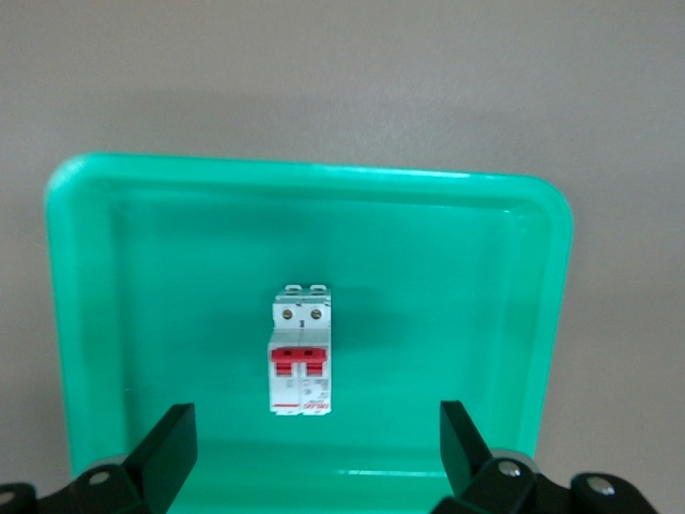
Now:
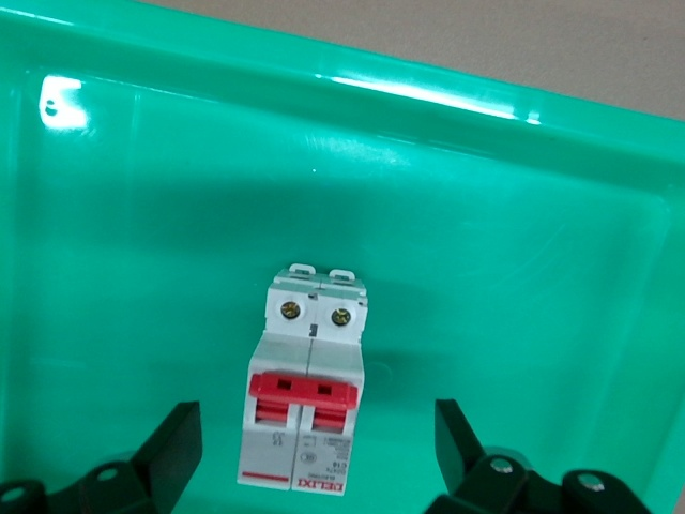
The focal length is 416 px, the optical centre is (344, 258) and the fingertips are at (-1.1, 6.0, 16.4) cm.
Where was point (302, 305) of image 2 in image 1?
[293, 311]
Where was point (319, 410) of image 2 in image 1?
[308, 364]
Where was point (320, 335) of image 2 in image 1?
[306, 326]
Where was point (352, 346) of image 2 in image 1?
[324, 329]
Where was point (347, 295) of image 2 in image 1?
[318, 301]
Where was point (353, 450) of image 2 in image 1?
[332, 385]
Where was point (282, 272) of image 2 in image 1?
[280, 291]
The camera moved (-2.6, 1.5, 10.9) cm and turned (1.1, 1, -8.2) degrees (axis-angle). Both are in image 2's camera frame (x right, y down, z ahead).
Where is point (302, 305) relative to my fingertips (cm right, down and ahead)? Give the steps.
Same point in image 1: (293, 311)
Lens distortion: small
With the camera's turn undone = (293, 311) rotated by (-1.1, -1, 8.2) degrees = (278, 311)
Shift in x = 278 - 302 = -24 px
Pixels from centre = 278 - 344 = -66 px
Depth = (focal length · move right - pixels from centre · move ahead) / shift = (416 · (-2.6) - (-66) · 10.9) / (-24) = (-1081.6 - (-719.4)) / (-24) = -362.2 / (-24) = 15.1 cm
Right of the camera = (x - centre x) · depth / focal length = (302 - 344) · 15.1 / 416 = -1.5 cm
Down from the camera = (y - centre y) · depth / focal length = (305 - 258) · 15.1 / 416 = 1.7 cm
From the fingertips = (right, down, depth) - fingertips = (-1.5, 1.7, 15.1) - (-1.1, 6.0, 16.4) = (-0.4, -4.3, -1.3) cm
Between the fingers? no
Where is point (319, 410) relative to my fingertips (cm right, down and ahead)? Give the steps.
Same point in image 1: (308, 364)
Lens distortion: small
With the camera's turn undone = (308, 364) rotated by (-1.1, -1, 8.2) degrees = (285, 366)
Shift in y = 366 - 410 = -44 px
Pixels from centre = 366 - 258 = 108 px
Depth = (focal length · move down - pixels from centre · move ahead) / shift = (416 · 1.5 - 108 · 10.9) / (-44) = (624 - 1177.2) / (-44) = -553.2 / (-44) = 12.6 cm
Right of the camera = (x - centre x) · depth / focal length = (319 - 344) · 12.6 / 416 = -0.8 cm
Down from the camera = (y - centre y) · depth / focal length = (410 - 258) · 12.6 / 416 = 4.6 cm
From the fingertips = (right, down, depth) - fingertips = (-0.8, 4.6, 12.6) - (-1.1, 6.0, 16.4) = (0.3, -1.4, -3.8) cm
Between the fingers? maybe
